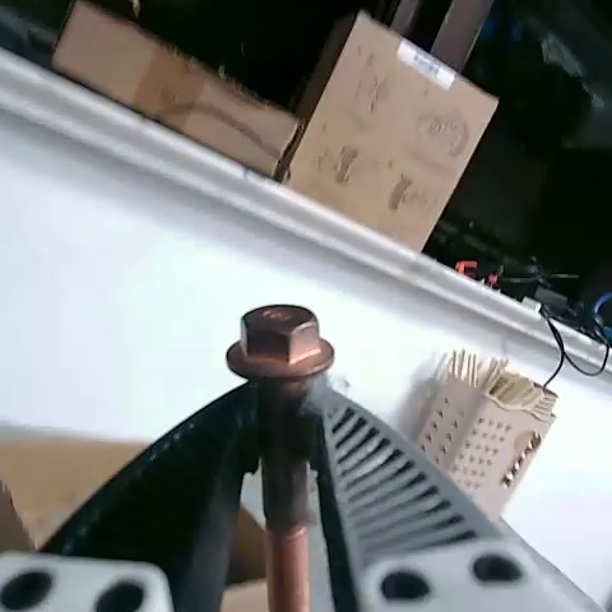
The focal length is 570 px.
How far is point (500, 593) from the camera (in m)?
0.069
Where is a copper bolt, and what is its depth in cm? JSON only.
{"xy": [279, 353], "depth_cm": 11.7}
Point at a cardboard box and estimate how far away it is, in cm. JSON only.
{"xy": [395, 126], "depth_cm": 59.4}
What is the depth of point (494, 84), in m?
0.970
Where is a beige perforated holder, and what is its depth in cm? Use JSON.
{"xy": [483, 440], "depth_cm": 66.7}
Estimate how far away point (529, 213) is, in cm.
112.4
